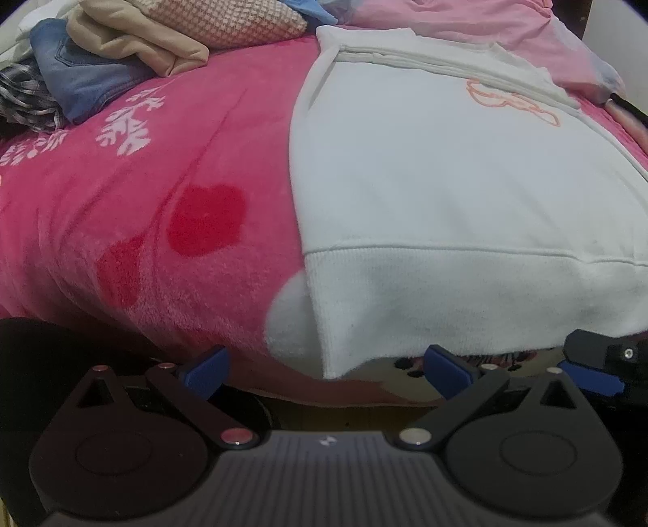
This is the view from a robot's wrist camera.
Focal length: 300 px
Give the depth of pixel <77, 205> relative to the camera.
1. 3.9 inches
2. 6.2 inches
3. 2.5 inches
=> 2
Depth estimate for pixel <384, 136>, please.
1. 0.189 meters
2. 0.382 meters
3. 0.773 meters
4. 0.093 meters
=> 1
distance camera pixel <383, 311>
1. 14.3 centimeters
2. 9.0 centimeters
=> 1
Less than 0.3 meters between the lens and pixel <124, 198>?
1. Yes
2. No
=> 1
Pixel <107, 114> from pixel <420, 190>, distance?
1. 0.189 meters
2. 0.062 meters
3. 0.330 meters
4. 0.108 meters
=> 3
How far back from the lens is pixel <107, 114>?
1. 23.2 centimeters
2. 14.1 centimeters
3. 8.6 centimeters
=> 1
